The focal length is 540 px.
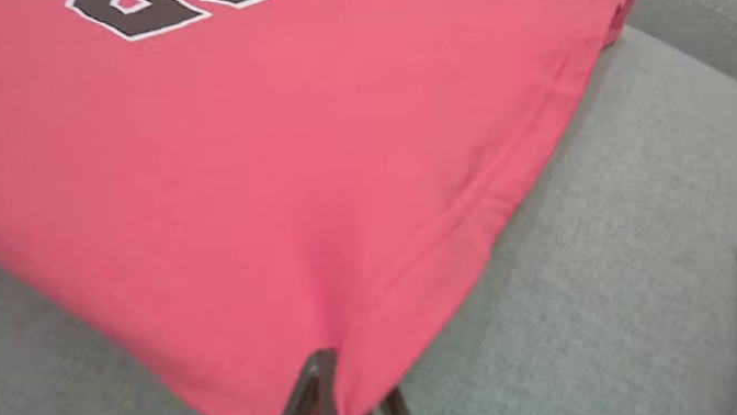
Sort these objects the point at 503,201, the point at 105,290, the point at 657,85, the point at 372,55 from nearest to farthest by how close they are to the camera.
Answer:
the point at 105,290 < the point at 503,201 < the point at 372,55 < the point at 657,85

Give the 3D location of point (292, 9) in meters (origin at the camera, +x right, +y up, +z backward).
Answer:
(-0.032, 0.080, -0.243)

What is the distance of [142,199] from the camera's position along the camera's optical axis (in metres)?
0.164

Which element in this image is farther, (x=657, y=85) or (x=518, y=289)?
(x=657, y=85)

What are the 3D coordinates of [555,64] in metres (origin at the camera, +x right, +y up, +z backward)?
(0.079, 0.059, -0.249)

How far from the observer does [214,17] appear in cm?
23.0

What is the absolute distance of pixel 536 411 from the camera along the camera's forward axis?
0.171 m

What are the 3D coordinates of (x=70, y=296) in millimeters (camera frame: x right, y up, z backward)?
(-82, -24, -143)

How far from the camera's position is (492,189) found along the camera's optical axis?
0.630ft

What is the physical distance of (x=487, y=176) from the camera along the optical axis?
19.5 cm

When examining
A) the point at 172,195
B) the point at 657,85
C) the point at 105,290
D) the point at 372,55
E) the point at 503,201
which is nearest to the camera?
the point at 105,290

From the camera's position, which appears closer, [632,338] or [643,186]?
[632,338]

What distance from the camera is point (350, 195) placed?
0.573 ft

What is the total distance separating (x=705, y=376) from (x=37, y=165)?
0.777 ft

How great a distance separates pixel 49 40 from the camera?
0.202m

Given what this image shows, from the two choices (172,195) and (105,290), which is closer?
(105,290)

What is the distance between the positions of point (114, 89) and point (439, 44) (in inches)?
5.08

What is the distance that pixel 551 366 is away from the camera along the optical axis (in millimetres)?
181

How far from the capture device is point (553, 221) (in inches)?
8.65

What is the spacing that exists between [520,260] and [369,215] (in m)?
0.069

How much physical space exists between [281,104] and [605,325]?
141 millimetres

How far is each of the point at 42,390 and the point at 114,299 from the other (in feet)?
0.134

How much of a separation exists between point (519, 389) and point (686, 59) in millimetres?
247
